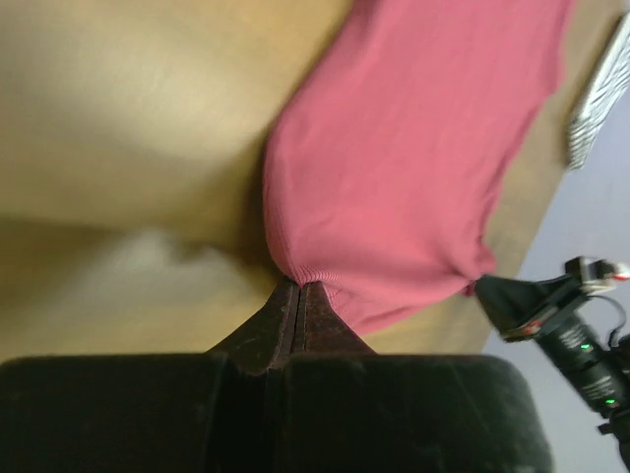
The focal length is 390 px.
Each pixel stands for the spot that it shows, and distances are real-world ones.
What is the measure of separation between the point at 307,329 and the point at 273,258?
108 mm

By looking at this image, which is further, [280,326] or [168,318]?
[168,318]

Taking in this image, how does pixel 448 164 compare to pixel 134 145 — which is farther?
pixel 448 164

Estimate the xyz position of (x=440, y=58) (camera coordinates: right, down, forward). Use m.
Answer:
(0.078, -0.117, 0.244)

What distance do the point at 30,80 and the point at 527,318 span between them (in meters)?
0.484

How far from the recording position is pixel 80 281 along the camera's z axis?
0.132m

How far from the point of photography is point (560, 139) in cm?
59.5

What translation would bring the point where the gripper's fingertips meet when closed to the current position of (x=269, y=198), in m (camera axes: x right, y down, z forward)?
(-0.016, -0.036, 0.028)

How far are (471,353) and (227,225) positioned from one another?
643 millimetres

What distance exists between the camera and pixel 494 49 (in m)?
0.295

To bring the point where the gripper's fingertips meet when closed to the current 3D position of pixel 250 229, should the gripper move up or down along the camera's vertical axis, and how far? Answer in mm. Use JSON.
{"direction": "up", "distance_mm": 22}

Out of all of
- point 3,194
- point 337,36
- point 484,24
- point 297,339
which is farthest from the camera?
point 484,24

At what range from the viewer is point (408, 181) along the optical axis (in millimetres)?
271

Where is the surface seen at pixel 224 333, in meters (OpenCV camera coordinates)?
(-0.047, 0.046, 0.196)

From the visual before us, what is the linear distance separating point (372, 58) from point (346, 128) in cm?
3.7

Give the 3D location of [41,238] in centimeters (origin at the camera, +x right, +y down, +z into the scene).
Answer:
(-8.6, -0.1, 11.8)

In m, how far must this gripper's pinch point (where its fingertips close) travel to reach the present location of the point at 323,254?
0.074

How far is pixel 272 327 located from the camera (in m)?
0.091

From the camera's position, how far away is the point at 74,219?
123mm

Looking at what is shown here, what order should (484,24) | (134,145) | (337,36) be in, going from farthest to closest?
(484,24) > (337,36) > (134,145)

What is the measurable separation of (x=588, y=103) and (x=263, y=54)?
616 mm

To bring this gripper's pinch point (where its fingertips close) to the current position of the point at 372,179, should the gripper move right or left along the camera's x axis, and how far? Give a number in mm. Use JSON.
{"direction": "right", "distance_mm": 40}

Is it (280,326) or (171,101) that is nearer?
(280,326)

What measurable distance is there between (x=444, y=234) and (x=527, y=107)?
0.178 m

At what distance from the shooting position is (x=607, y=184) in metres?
0.724

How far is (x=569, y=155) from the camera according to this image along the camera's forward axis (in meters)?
0.671

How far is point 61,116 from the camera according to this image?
110mm
